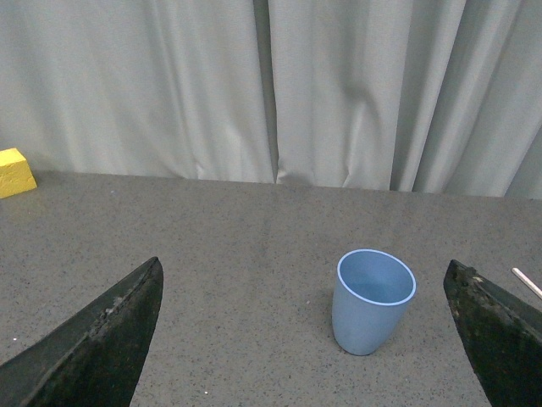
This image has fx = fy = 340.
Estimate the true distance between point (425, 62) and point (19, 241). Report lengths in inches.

28.3

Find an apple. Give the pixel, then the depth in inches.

No apple in view

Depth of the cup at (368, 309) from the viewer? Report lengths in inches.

12.5

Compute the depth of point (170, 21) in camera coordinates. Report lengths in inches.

20.5

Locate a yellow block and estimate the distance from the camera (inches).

(15, 172), 23.7 inches

